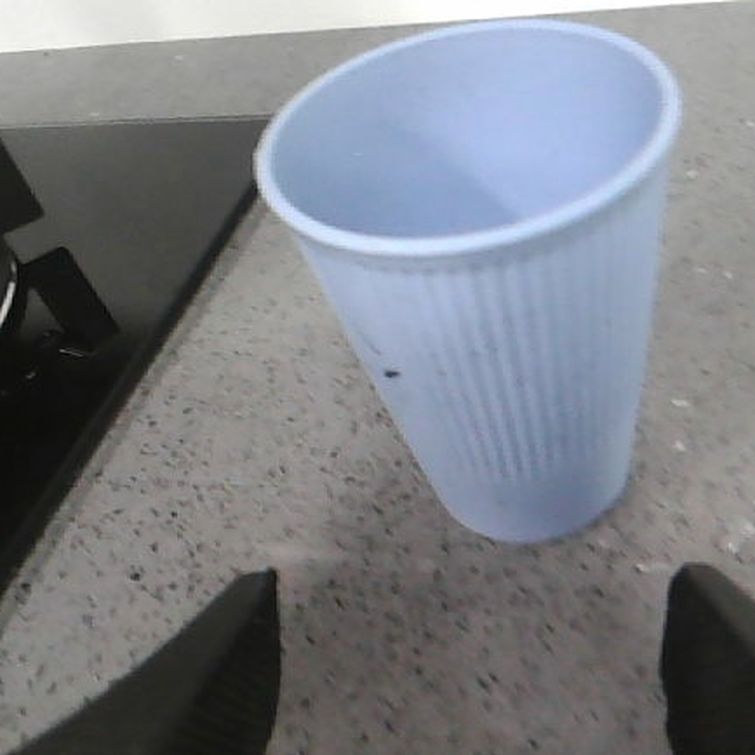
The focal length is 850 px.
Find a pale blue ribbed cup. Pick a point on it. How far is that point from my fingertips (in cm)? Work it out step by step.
Where the fingertips would meet: pixel (486, 630), depth ≈ 11.7 cm
Pale blue ribbed cup: pixel (468, 178), depth ≈ 21.4 cm
Ahead = object depth − fingertip depth = 21.4 − 11.7 = 9.7 cm
Right of the fingertips ≈ -0.4 cm
Down from the fingertips ≈ -8.7 cm
Straight-line distance = √(ahead² + right² + down²) = √(9.7² + (-0.4)² + (-8.7)²) = 13.0 cm
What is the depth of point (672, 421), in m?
0.247
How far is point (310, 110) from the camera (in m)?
0.185
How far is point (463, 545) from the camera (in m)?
0.229
